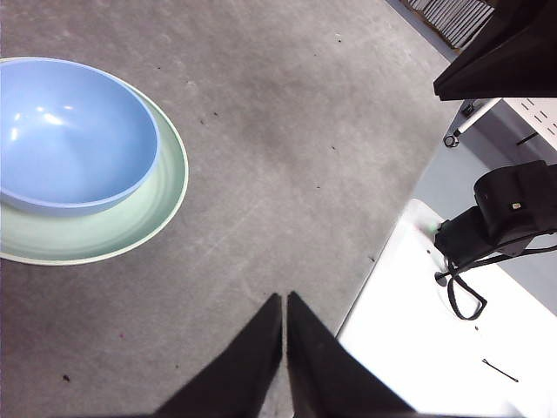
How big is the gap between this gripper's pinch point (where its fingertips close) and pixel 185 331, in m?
0.225

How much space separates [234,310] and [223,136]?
0.199 m

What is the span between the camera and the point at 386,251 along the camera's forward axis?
48.2cm

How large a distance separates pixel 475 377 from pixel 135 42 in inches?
21.27

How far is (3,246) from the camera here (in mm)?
274

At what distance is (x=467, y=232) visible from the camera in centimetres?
48.6

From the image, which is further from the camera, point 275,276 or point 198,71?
point 198,71

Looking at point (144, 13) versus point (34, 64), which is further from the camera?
point (144, 13)

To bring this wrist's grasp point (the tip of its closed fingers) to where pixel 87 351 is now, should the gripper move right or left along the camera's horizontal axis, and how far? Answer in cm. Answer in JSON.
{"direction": "left", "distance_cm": 14.1}

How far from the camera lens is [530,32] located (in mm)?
200

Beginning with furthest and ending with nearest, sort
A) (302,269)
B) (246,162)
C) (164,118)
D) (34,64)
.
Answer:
(246,162), (302,269), (164,118), (34,64)

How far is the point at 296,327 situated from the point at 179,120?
371 mm

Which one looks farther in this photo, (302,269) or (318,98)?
(318,98)

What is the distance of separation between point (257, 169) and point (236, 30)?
0.782 ft

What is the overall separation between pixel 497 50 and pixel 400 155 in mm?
400

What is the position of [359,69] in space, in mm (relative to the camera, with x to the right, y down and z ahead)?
(129, -242, 682)

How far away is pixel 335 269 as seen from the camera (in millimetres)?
430

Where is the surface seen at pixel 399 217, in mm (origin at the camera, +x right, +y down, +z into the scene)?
(152, 10, 528)

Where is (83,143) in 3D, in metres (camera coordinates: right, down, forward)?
(-0.176, -0.058, 0.347)

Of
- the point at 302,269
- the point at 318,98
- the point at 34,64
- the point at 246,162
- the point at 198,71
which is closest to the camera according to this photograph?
the point at 34,64

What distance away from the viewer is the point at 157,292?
1.071 feet

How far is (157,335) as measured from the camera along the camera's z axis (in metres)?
0.309

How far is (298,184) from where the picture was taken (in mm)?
469

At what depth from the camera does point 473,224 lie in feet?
1.574

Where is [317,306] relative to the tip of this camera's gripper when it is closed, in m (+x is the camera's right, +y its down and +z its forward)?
(0.031, 0.067, 0.271)

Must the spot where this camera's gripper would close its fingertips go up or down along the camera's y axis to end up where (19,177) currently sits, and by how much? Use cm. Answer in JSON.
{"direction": "up", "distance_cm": 5.5}

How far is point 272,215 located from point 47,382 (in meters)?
0.243
